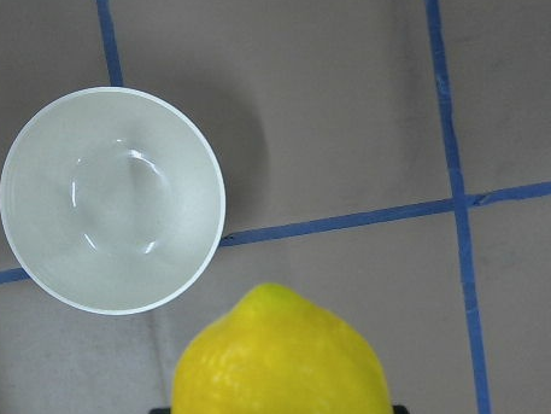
<question>Distance of the point at 76,192 from the lens? Spell it out.</question>
<answer>Forty-three centimetres.</answer>
<question>Depth-wise, the point at 18,202 or the point at 445,163: which comes first?</question>
<answer>The point at 18,202.</answer>
<question>Say whether the point at 392,220 is located less than 20 centimetres from the camera that shot this.</question>
<answer>No.</answer>
<question>Determine the distance from the point at 445,163 to the point at 18,202. Spell it out.</question>
<answer>Thirty-one centimetres.</answer>
<question>Checking: how far is the point at 414,239 from the point at 76,192? Spell it out.</question>
<answer>Twenty-six centimetres.</answer>
<question>Distance of the point at 343,222 from the lens? Spell it out.</question>
<answer>Forty-four centimetres.</answer>
